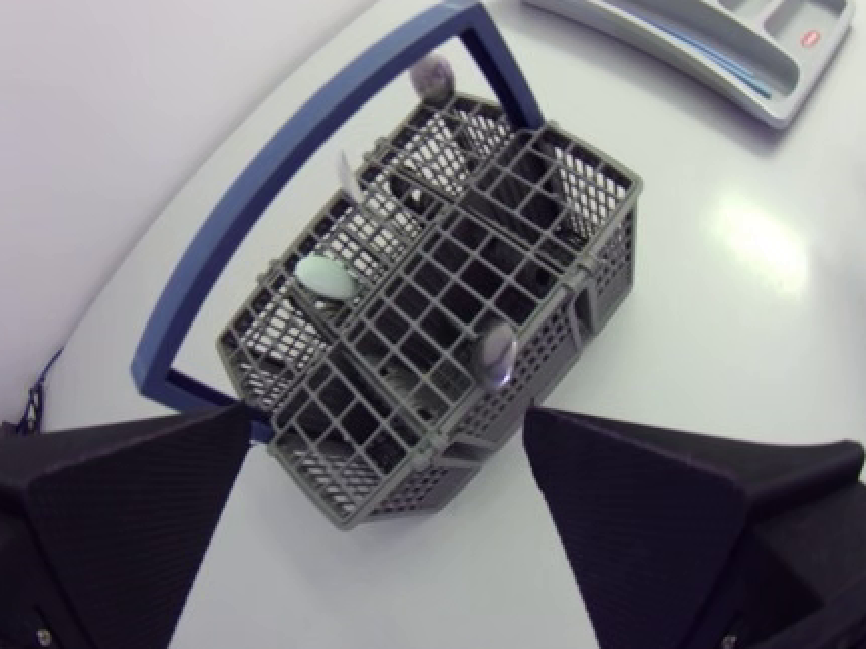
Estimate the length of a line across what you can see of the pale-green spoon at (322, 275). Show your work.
Physical size ≈ 3.0 cm
Opposite edges: (304, 258), (347, 300)
Size in pixels = √((347 - 304)² + (300 - 258)²) = 60 px
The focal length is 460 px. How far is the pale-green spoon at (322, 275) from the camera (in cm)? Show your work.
Distance = focal length × physical size / size in pixels = 460 × 3.0 / 60 = 23.0 cm
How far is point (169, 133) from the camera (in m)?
0.556
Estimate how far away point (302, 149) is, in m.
0.142
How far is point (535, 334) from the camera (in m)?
0.184
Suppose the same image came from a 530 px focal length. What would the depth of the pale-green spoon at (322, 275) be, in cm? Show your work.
Distance = focal length × physical size / size in pixels = 530 × 3.0 / 60 = 26.5 cm
